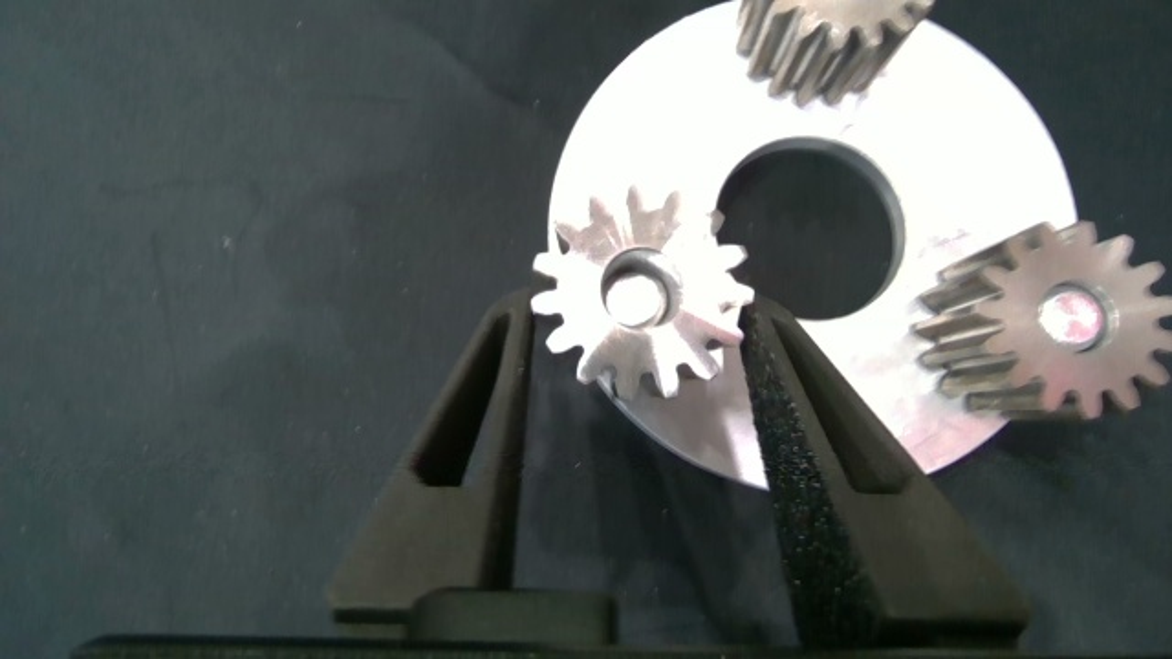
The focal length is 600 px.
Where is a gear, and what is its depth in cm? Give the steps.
Position in the image: (649, 299)
Edges: (548, 340), (736, 246)
Size in pixels = √((736 − 548)² + (340 − 246)²) = 210 px
True size ≈ 4.1 cm
Depth = focal length × true size ÷ size in pixels = 600 × 4.1 ÷ 210 = 11.7 cm
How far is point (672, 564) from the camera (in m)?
0.153
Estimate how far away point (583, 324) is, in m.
0.110
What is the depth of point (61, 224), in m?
0.172
